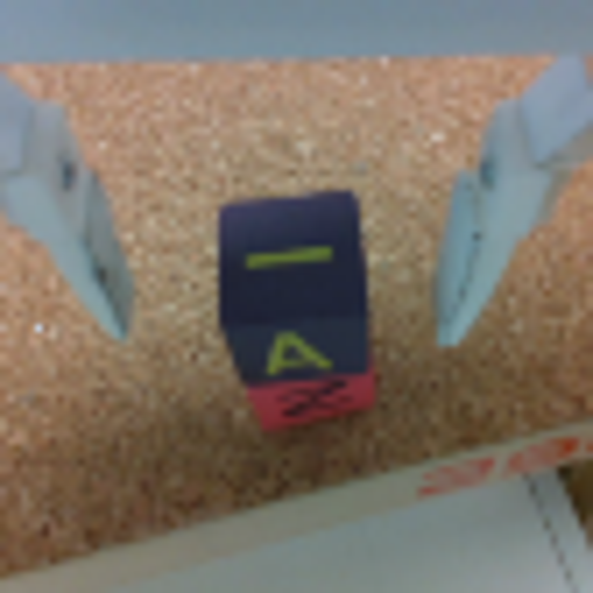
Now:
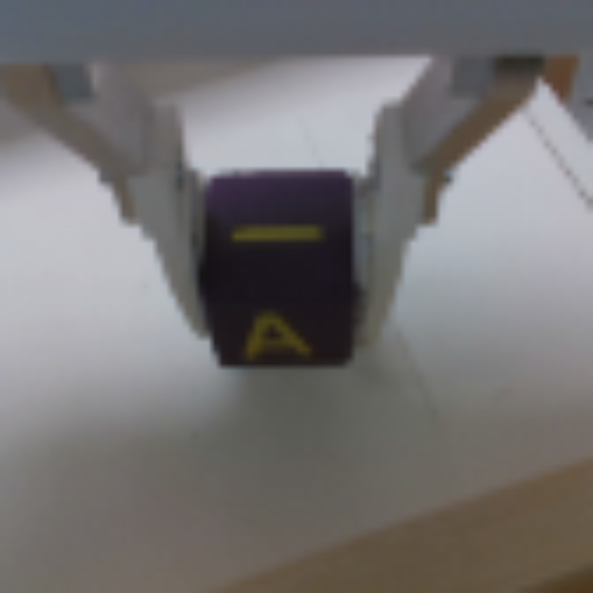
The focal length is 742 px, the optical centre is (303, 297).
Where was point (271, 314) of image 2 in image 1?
moved
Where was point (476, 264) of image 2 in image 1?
out of view
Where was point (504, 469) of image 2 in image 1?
out of view
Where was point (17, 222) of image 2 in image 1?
out of view
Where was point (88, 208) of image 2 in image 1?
out of view
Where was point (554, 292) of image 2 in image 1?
out of view
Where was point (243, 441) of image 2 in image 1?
out of view
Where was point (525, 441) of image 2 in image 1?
out of view
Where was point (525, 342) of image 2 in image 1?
out of view
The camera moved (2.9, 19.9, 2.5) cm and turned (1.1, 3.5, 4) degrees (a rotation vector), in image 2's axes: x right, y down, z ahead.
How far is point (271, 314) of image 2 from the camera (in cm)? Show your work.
In image 1: it moved, so can't triangulate
Depth ≈ 19.4 cm
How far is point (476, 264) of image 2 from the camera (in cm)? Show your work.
In image 1: out of view, so can't triangulate
Depth ≈ 22.6 cm
